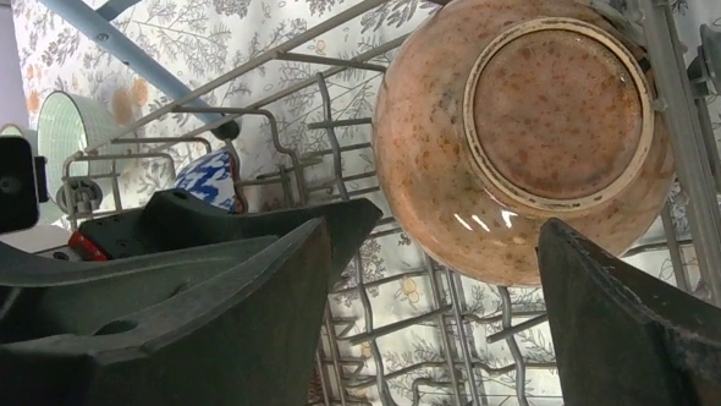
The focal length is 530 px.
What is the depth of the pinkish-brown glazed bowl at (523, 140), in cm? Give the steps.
Physical span ≈ 10.3 cm
Edges: (378, 176), (651, 94)
Span in the image = √((651 - 378)² + (176 - 94)²) = 285 px
Depth = focal length · physical span / span in the image = 530 · 10.3 / 285 = 19.2 cm
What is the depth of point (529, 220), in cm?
17.8
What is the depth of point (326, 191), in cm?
37.8
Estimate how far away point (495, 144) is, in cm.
17.5
